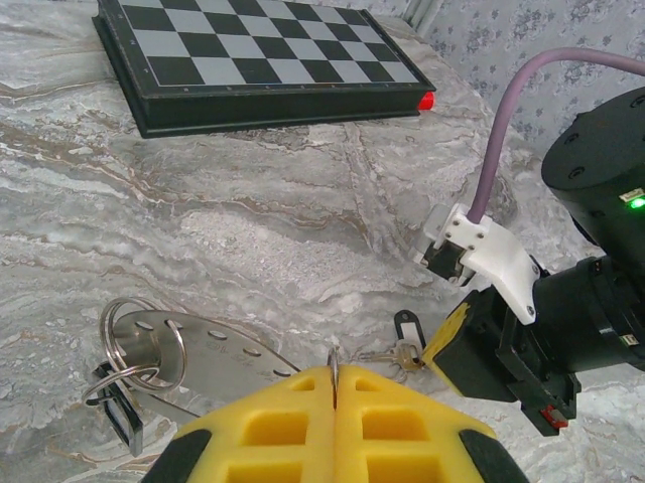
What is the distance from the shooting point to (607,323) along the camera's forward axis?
0.198 m

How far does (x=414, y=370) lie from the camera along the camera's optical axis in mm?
309

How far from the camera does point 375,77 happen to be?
1.536ft

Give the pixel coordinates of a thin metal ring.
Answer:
(334, 358)

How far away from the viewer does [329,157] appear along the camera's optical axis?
0.419 meters

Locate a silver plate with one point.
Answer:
(217, 352)

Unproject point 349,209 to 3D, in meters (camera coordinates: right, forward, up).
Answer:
(0.021, 0.385, 0.031)

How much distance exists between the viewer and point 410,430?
0.232 ft

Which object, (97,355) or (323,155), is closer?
(97,355)

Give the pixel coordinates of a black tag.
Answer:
(122, 418)

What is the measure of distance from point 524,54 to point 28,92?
69.3cm

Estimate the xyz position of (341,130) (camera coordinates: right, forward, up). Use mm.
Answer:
(16, 454, 128)

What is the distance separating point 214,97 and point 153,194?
104mm

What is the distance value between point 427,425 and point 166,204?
0.295 m

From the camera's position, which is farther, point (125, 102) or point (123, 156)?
point (125, 102)

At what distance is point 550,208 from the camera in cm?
52.1

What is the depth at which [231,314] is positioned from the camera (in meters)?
0.283

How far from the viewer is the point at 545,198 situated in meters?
0.532

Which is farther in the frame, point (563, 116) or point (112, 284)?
point (563, 116)

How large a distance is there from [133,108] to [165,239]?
13.9 centimetres
